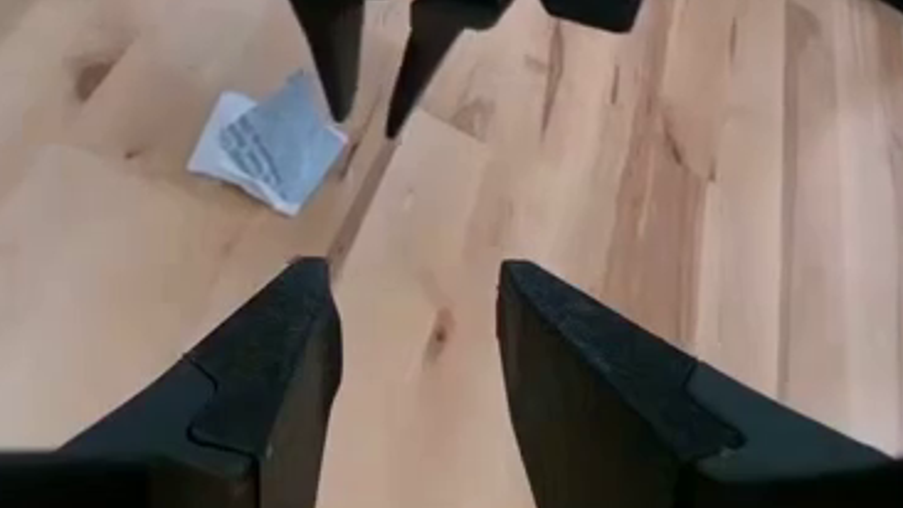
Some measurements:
(1) fingertips to the white scrap at (270, 144) under 5.3 inches? Answer in JSON.
Solution: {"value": false}
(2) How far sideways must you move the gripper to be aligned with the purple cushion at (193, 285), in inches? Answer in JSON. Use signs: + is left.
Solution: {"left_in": null}
